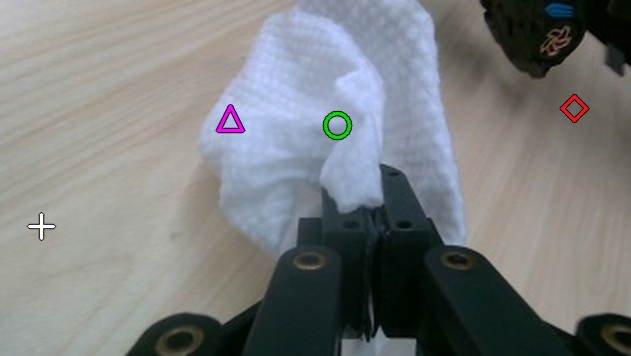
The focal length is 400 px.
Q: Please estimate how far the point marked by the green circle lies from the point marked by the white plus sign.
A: Estimated: 9.3 cm.
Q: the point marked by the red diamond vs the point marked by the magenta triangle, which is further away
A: It would be the point marked by the red diamond.
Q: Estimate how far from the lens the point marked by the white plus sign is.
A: I'd say 12.0 cm.
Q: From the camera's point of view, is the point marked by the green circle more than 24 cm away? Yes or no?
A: No
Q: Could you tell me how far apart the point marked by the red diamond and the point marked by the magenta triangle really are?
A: ~28.0 cm
